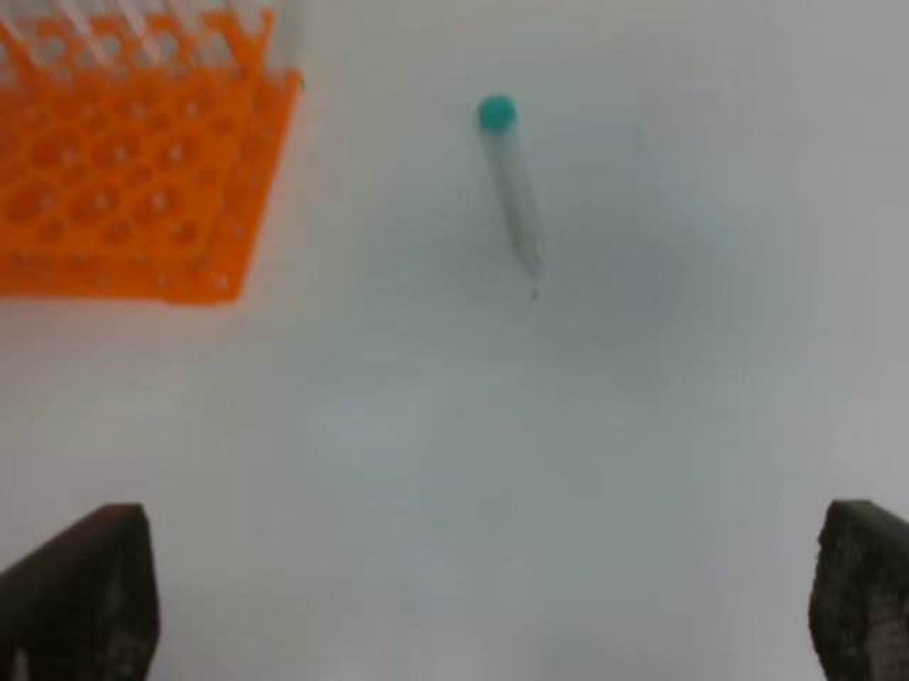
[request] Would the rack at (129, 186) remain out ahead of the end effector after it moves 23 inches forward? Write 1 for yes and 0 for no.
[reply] 0
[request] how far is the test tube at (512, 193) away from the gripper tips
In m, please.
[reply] about 0.378 meters
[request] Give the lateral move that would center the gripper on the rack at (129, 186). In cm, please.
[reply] left by 17.0 centimeters
